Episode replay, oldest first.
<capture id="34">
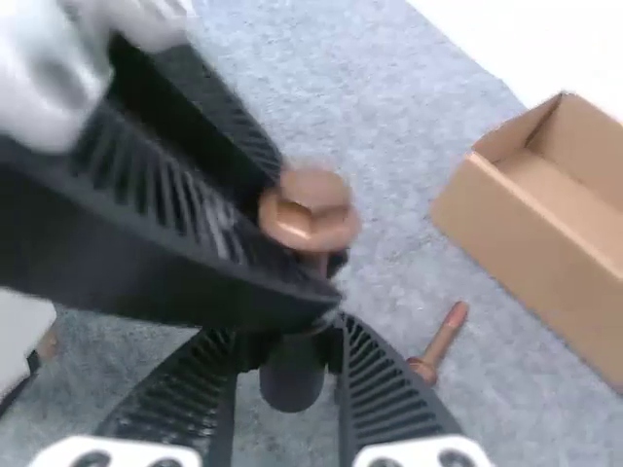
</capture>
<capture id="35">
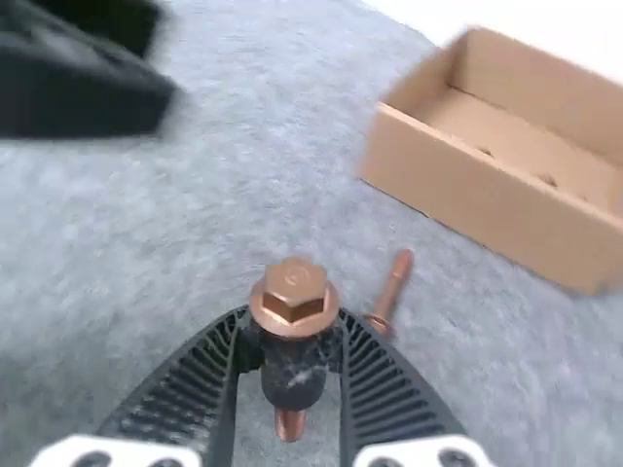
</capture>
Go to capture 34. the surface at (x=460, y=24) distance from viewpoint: 55.7 cm.
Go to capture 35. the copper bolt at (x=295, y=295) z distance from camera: 10.5 cm.
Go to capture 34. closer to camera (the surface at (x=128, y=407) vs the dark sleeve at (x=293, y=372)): The surface at (x=128, y=407).
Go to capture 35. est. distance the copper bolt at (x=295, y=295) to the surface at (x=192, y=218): 21.2 cm.
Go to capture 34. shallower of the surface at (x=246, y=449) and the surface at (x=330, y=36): The surface at (x=246, y=449).
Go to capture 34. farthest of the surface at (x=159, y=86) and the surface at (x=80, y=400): The surface at (x=80, y=400).
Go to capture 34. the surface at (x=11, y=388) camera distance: 19.5 cm.
